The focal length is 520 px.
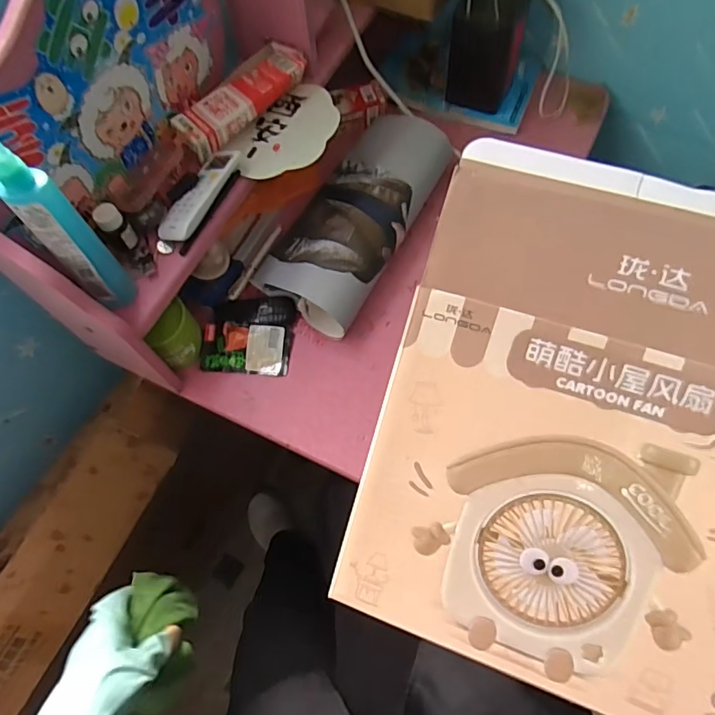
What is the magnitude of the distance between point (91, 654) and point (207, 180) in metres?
0.478

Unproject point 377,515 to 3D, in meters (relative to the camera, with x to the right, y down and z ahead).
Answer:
(0.010, 0.079, 0.261)

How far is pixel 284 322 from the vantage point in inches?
27.04

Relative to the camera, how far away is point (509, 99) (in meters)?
0.836

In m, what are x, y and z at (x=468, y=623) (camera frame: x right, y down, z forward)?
(0.055, 0.131, 0.256)

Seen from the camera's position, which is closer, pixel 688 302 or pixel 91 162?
pixel 688 302

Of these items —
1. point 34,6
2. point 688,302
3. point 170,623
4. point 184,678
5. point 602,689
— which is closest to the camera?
point 688,302

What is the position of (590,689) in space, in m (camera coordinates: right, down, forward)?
(0.109, 0.155, 0.244)

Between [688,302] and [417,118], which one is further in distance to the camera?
[417,118]

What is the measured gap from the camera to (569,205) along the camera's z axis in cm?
22.4

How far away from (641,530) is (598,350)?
0.083m

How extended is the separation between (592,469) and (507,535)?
51 millimetres

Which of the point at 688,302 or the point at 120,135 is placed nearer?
the point at 688,302

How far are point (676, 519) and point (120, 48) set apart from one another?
60.2 cm

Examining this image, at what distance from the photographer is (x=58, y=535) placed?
651 mm

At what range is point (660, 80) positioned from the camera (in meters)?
0.828

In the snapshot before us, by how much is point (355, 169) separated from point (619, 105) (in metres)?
0.506

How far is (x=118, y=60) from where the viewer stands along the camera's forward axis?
20.40 inches

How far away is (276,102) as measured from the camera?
26.68 inches

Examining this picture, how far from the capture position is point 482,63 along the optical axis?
0.762 meters

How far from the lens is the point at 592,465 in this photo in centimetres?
23.6

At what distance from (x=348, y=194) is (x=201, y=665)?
3.560ft

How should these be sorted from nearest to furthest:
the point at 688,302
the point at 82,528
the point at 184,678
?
the point at 688,302 < the point at 82,528 < the point at 184,678
